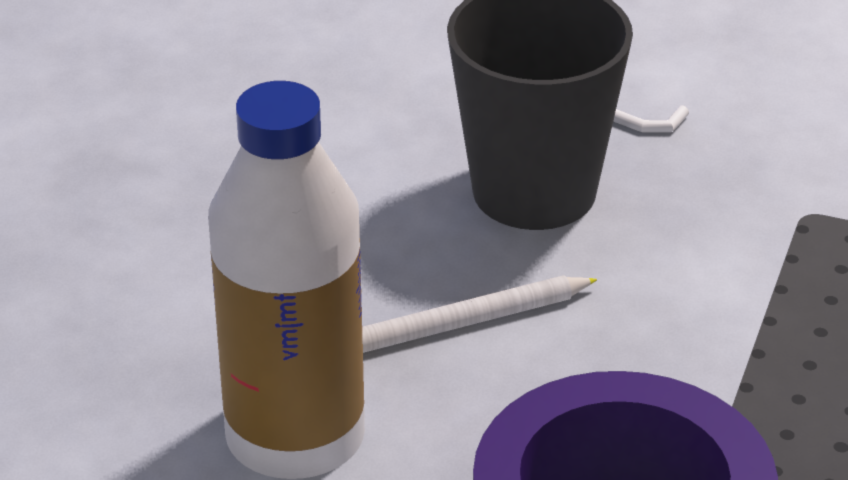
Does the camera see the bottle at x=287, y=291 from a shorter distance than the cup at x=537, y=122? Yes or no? Yes.
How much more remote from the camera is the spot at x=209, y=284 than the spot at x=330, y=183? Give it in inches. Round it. The spot at x=209, y=284 sits 6 inches further back.
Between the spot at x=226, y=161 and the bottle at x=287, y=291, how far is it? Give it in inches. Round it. About 9 inches, straight-line.
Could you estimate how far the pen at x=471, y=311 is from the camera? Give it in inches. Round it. It's about 38 inches away.
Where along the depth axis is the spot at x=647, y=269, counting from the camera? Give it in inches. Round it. Roughly 40 inches from the viewpoint.
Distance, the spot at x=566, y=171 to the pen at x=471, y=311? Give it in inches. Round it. I'd say 3 inches.
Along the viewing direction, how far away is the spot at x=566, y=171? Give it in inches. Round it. Estimated at 40 inches.
